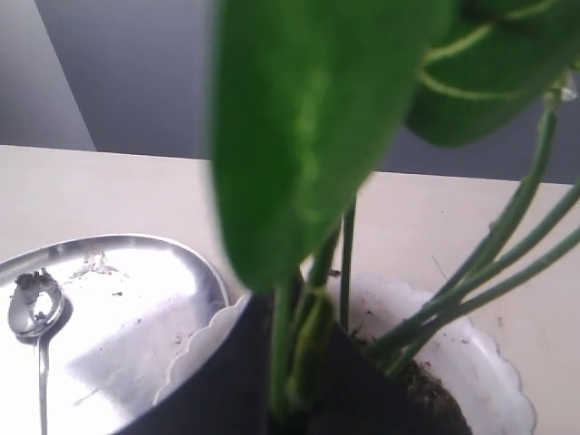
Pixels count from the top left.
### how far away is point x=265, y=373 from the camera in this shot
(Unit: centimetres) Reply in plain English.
The depth of point x=265, y=373 is 7.6cm.

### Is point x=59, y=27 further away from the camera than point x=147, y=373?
yes

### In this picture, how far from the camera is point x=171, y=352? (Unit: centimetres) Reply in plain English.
The camera sees point x=171, y=352 at a depth of 28.4cm.

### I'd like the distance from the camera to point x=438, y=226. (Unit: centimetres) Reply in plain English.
Point x=438, y=226 sits 36.0cm from the camera.

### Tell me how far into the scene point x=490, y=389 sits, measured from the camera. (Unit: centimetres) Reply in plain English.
From the look of it, point x=490, y=389 is 15.5cm from the camera.

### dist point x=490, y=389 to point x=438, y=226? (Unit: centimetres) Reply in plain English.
As the crow flies, point x=490, y=389 to point x=438, y=226 is 21.6cm.

